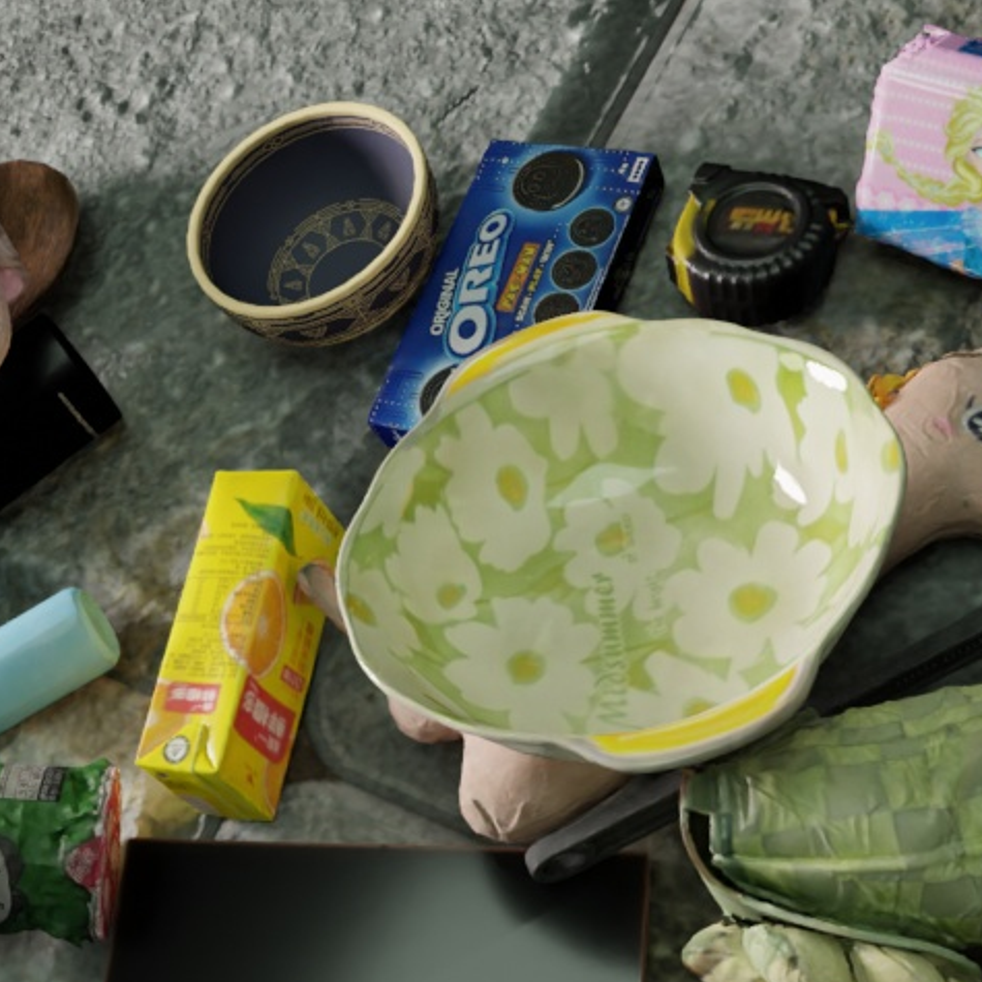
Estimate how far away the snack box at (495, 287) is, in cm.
81.7
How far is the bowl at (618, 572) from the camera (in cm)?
64.6
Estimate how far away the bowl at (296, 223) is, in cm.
84.8
